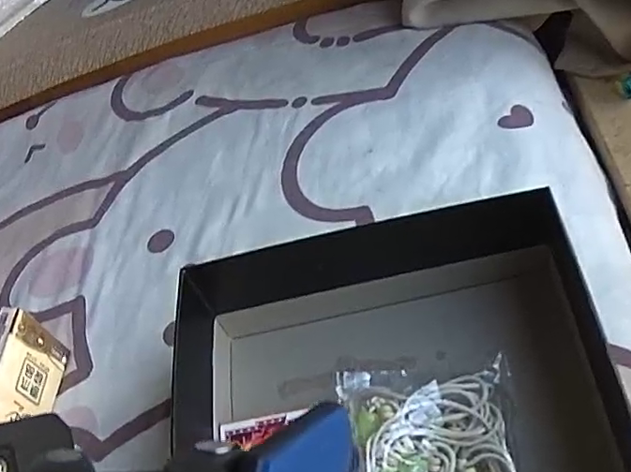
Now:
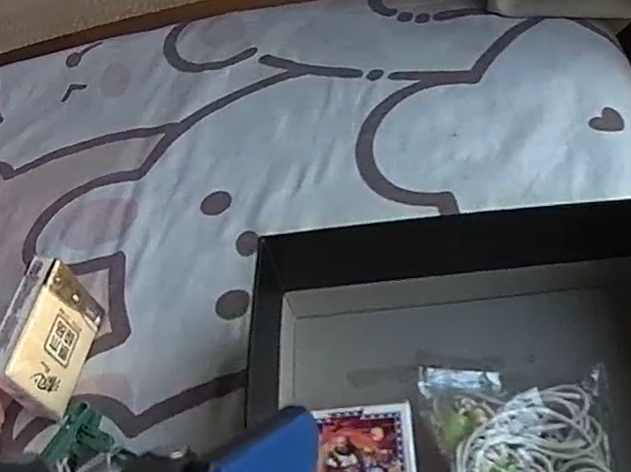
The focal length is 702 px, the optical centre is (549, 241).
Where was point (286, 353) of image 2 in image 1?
[220, 372]
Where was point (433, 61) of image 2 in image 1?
[352, 82]
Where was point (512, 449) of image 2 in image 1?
[416, 441]
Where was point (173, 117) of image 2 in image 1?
[121, 165]
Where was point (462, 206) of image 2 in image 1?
[376, 217]
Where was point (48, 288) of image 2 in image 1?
[14, 336]
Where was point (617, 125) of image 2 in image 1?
[526, 121]
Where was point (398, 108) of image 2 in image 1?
[320, 131]
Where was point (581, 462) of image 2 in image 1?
[482, 447]
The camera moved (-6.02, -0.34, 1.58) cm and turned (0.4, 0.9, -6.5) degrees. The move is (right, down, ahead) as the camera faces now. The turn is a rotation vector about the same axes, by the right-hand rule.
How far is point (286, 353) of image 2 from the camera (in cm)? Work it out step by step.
Same point in image 1: (220, 372)
Lens distortion: too large to triangulate
Estimated depth ~ 32.7 cm
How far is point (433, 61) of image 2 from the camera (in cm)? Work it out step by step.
Same point in image 1: (352, 82)
Lens distortion: too large to triangulate
Estimated depth ~ 50.5 cm
